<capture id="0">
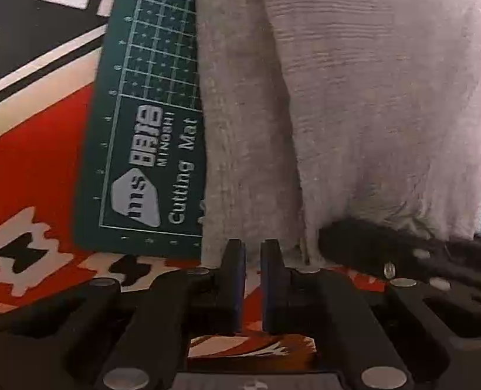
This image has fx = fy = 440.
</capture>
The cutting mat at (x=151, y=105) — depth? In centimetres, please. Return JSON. {"estimate_cm": 16.3}
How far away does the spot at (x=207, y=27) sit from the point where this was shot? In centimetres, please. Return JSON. {"estimate_cm": 16.1}
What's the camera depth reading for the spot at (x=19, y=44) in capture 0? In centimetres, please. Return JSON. {"estimate_cm": 13.9}
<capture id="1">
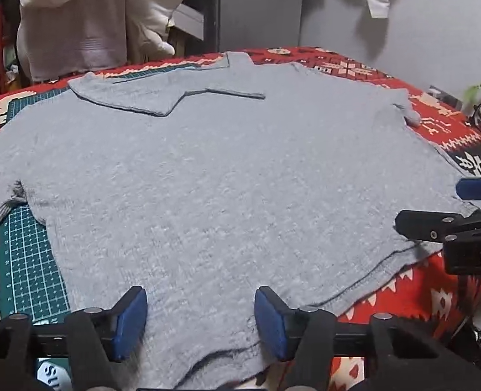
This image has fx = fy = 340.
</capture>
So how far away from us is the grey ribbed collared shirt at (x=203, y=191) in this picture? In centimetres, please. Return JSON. {"estimate_cm": 24.2}
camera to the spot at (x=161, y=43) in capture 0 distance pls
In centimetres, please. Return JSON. {"estimate_cm": 16.3}
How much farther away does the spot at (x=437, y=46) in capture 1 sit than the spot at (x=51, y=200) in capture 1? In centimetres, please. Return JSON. {"estimate_cm": 95.6}
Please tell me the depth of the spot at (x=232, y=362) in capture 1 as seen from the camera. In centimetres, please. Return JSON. {"estimate_cm": 14.2}
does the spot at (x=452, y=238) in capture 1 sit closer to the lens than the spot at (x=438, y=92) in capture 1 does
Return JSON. {"estimate": true}
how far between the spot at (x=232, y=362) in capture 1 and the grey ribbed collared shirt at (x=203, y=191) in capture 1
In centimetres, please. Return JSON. {"estimate_cm": 13.0}
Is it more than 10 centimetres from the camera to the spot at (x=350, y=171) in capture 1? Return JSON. {"estimate": true}
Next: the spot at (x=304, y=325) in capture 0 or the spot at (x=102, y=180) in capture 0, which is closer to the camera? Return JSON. {"estimate": "spot at (x=304, y=325) in capture 0"}
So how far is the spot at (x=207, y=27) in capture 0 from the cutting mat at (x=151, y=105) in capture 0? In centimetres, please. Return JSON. {"estimate_cm": 3.8}
